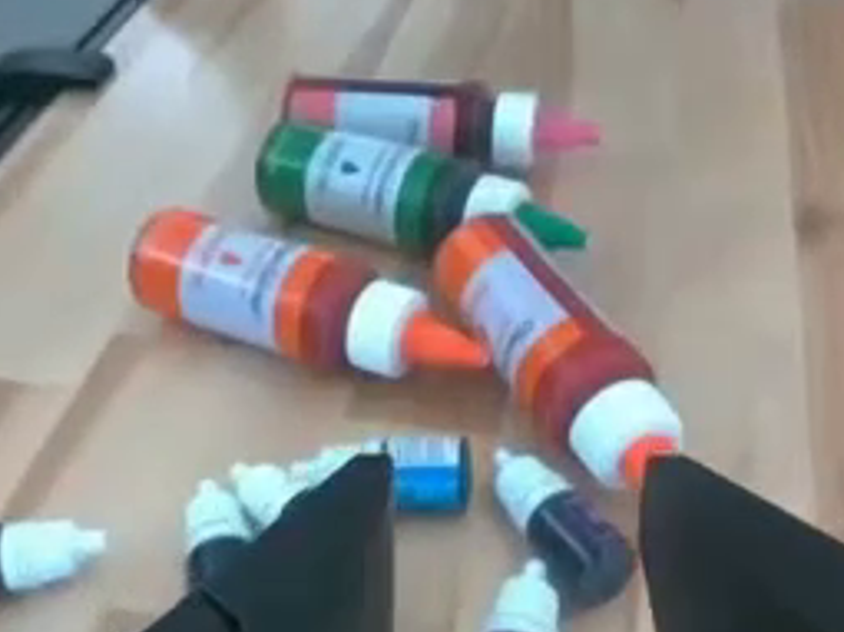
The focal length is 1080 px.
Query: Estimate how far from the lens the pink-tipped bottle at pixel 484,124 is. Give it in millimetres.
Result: 389
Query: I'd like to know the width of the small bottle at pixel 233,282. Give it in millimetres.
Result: 32
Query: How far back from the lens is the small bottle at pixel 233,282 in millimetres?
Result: 319
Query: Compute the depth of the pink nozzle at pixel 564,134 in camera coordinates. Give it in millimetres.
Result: 425
